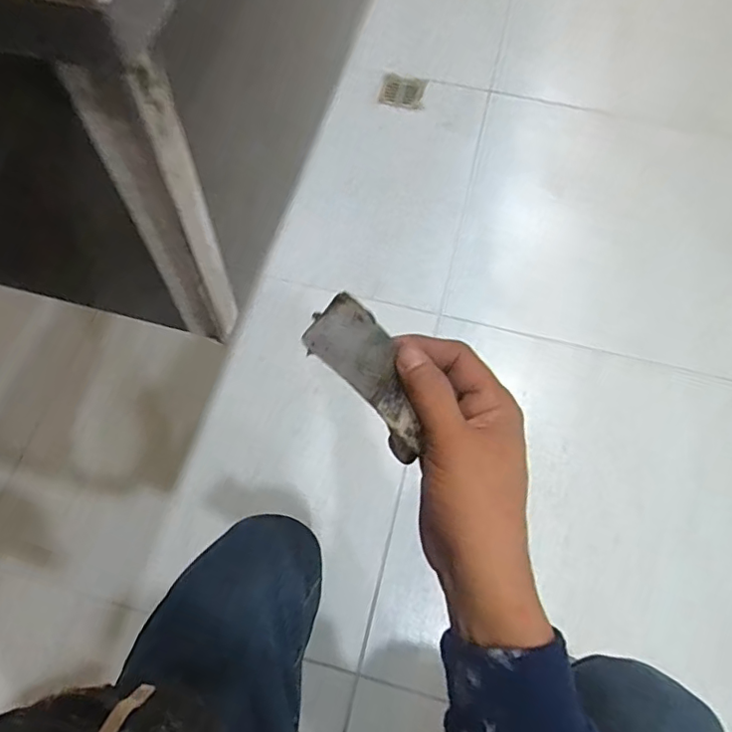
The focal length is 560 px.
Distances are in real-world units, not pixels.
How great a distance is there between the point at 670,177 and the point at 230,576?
46.28 inches

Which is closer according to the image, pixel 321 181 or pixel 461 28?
pixel 321 181

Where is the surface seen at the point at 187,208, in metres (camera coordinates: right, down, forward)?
(-0.071, -0.063, 0.224)

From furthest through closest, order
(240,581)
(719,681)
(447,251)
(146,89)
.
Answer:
(447,251) → (719,681) → (240,581) → (146,89)

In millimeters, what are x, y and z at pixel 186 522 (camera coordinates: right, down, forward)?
(-279, 244, 858)

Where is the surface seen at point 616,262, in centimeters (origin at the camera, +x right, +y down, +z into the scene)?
(49.8, -20.6, 115.8)

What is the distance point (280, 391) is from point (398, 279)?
311 millimetres

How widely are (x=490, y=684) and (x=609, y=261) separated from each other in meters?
1.043

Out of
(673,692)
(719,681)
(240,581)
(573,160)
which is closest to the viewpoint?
(673,692)

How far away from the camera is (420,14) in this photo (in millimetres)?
1412

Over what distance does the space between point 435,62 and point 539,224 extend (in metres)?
0.483

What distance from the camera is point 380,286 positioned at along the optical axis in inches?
41.75

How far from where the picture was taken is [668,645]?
2.684 ft

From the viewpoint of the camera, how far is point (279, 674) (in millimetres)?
523

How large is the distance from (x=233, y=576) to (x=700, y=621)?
0.687 meters

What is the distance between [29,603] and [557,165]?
4.061 ft

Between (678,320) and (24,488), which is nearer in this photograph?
(24,488)

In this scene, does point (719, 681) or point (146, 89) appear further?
point (719, 681)

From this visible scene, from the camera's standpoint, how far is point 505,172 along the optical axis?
1195 millimetres

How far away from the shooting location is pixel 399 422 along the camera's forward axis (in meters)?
0.307

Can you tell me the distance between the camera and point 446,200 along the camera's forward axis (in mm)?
1163

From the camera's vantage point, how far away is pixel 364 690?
764mm

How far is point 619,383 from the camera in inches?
38.32
